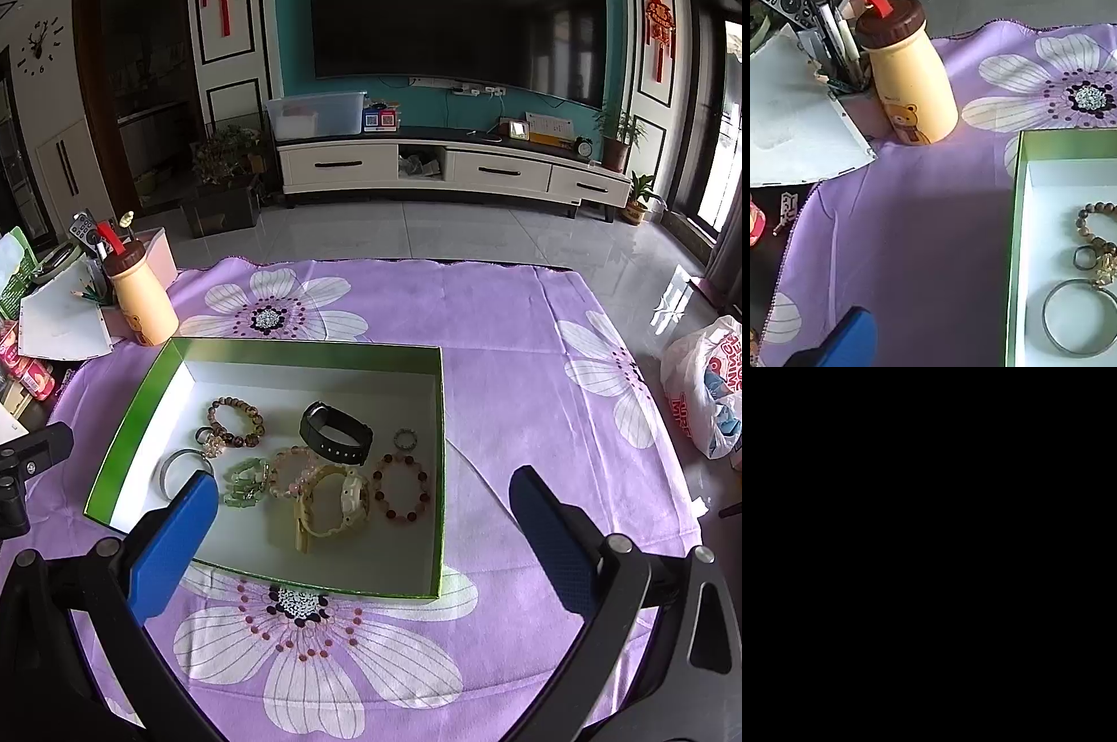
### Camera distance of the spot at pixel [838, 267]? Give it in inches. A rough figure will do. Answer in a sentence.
The spot at pixel [838, 267] appears at a camera distance of 14 inches.

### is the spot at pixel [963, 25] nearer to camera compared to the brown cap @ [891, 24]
No

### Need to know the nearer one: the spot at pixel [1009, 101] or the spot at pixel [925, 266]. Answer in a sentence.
For the spot at pixel [1009, 101] versus the spot at pixel [925, 266], closer to the camera is the spot at pixel [925, 266].

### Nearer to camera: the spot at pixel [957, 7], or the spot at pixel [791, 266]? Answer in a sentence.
The spot at pixel [957, 7] and the spot at pixel [791, 266] differ in depth, and the closer of them is the spot at pixel [791, 266].

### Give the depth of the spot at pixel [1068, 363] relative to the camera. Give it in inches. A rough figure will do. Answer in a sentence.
In this image, the depth of the spot at pixel [1068, 363] is roughly 10 inches.

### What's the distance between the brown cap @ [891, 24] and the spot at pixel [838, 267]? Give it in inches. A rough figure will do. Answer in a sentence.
The brown cap @ [891, 24] and the spot at pixel [838, 267] are 8 inches apart.

